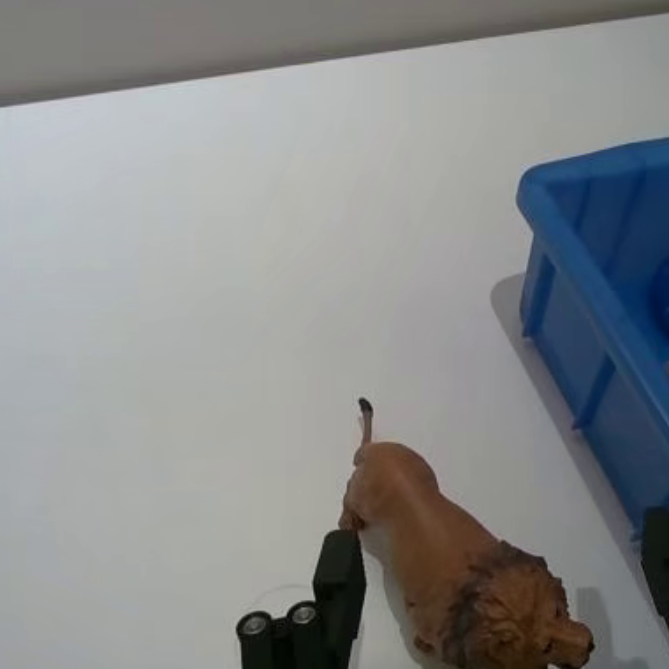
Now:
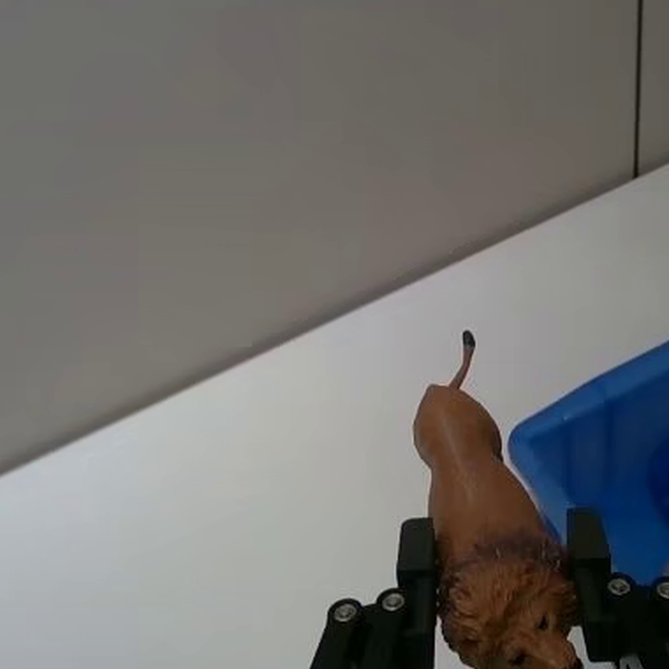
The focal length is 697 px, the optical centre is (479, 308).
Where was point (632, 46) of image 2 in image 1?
out of view
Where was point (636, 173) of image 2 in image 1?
out of view
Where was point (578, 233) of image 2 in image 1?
[606, 46]
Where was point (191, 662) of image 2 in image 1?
[76, 366]
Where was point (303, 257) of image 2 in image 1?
out of view
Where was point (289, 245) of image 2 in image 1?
out of view
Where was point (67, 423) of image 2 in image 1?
out of view
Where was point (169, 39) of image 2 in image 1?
out of view
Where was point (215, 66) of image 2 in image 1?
out of view
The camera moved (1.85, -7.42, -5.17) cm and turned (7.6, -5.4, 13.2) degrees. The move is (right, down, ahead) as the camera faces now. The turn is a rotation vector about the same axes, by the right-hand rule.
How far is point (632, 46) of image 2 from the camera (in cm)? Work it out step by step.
Same point in image 1: out of view, so can't triangulate
Depth ~ 48.9 cm
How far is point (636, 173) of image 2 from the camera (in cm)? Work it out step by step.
Same point in image 1: out of view, so can't triangulate
Depth ~ 56.3 cm
